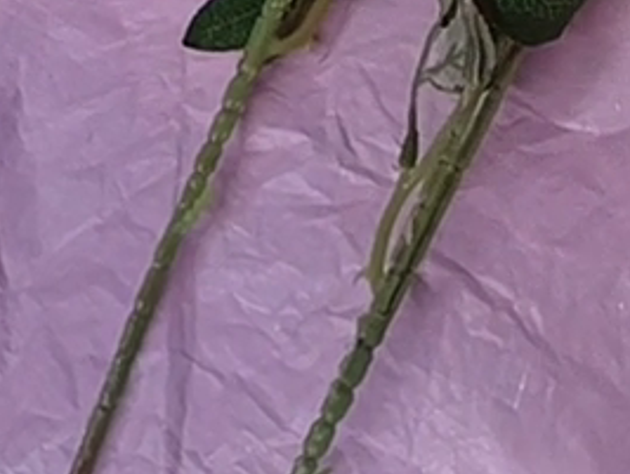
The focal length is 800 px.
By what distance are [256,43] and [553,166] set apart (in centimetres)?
8.2

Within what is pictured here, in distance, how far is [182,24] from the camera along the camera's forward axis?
228 mm

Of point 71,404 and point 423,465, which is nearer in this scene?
point 423,465

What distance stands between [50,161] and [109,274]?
0.137 feet

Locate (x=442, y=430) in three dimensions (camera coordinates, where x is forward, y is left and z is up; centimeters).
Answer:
(18.3, -3.0, -4.5)

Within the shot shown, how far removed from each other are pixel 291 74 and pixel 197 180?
3.9 cm

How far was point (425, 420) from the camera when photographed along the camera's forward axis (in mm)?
185

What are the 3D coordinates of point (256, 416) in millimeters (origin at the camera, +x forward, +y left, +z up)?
(197, 15, -45)

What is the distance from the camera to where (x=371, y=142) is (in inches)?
8.06

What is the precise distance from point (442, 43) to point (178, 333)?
0.328 ft

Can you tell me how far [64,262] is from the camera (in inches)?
8.65

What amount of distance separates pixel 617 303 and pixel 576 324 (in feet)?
0.036

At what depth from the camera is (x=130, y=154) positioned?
223 mm

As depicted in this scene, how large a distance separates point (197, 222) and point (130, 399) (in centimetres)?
5.0

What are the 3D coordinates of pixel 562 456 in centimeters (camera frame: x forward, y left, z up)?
(17.4, -5.8, -4.9)

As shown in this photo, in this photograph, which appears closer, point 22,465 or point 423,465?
point 423,465

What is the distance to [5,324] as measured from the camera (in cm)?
21.9

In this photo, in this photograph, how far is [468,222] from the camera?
7.62 inches

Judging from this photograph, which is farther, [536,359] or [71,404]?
[71,404]

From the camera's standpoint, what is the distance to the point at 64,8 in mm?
238

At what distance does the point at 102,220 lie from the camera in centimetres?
22.0
